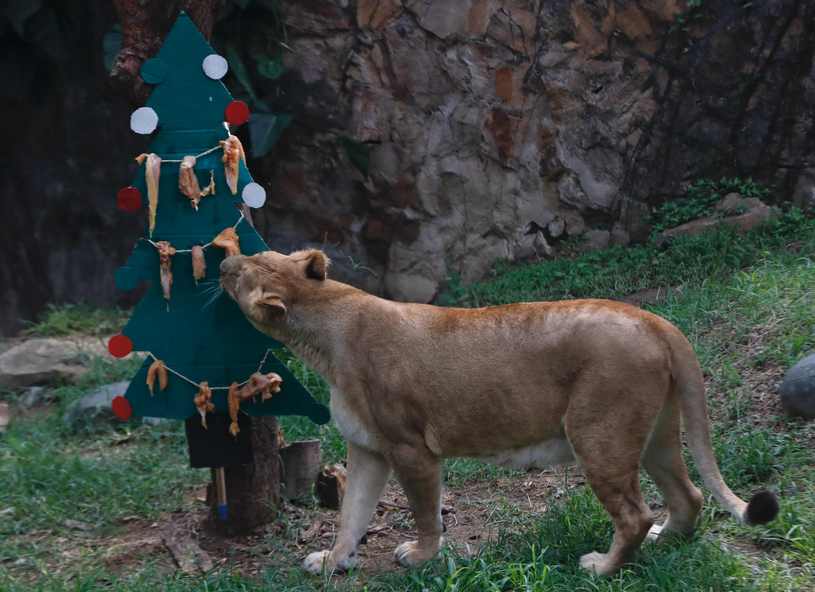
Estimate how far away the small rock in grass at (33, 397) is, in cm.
703.9
